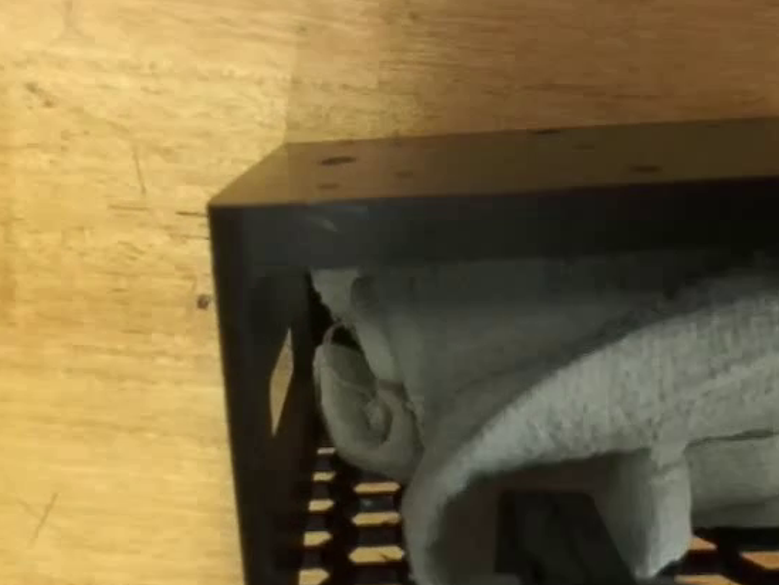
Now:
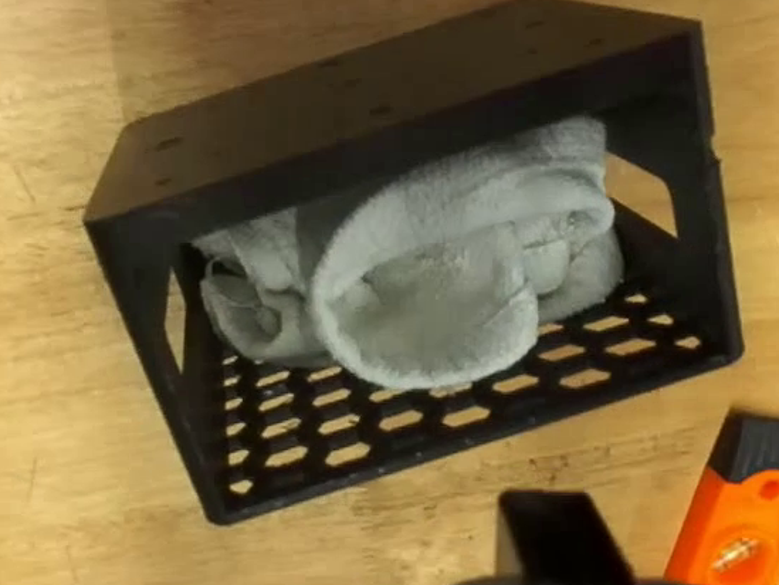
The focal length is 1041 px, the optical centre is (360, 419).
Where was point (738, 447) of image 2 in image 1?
out of view
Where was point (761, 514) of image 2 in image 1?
out of view
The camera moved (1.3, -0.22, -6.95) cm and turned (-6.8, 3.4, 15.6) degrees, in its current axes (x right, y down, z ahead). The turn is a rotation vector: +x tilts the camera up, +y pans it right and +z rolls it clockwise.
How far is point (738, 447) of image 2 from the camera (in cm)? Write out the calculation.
Same point in image 1: out of view, so can't triangulate
Estimated depth: about 39.9 cm
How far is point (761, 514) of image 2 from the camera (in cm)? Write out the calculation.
Same point in image 1: out of view, so can't triangulate
Estimated depth: about 41.0 cm
